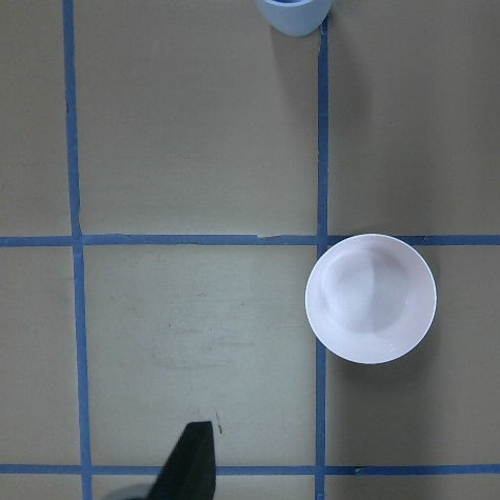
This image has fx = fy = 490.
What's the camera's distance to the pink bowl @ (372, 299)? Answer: Somewhere near 483 millimetres.
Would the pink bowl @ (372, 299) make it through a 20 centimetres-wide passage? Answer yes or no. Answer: Yes.
